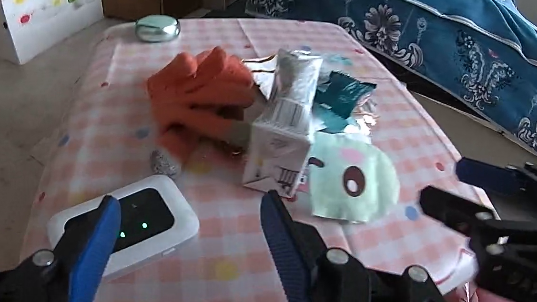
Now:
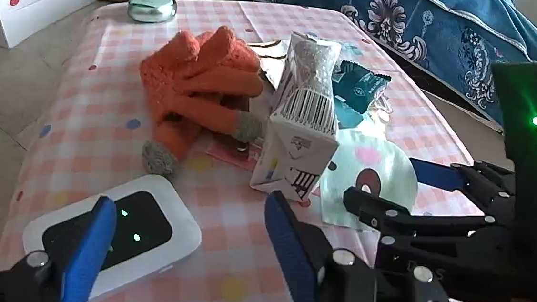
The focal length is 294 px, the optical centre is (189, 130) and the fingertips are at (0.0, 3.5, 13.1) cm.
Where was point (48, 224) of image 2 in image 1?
[69, 216]
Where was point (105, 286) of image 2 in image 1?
[116, 266]
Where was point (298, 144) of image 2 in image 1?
[276, 144]
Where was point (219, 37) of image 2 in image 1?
[214, 57]
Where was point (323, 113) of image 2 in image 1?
[299, 118]
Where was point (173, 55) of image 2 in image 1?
[175, 73]
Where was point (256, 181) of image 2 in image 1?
[247, 179]
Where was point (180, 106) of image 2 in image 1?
[182, 117]
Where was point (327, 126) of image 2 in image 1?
[301, 129]
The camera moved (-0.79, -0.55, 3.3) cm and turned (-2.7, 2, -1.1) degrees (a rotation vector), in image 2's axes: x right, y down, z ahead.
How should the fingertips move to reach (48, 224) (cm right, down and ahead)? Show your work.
Same point in image 1: (69, 216)
Lens distortion: too large to triangulate
Depth by eye ~ 14.8 cm
Right of the camera ~ -8.0 cm
Down from the camera ~ 5.4 cm
Offset = (right, down, depth) - fingertips = (-8.0, 5.4, 14.8) - (0.0, 3.5, 13.1) = (-8.0, 1.9, 1.7) cm
Between the fingers? no
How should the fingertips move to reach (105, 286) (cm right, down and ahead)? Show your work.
Same point in image 1: (116, 266)
Lens distortion: too large to triangulate
Depth by eye ~ 12.6 cm
Right of the camera ~ -4.1 cm
Down from the camera ~ 7.7 cm
Offset = (right, down, depth) - fingertips = (-4.1, 7.7, 12.6) - (0.0, 3.5, 13.1) = (-4.1, 4.2, -0.5) cm
Between the fingers? no
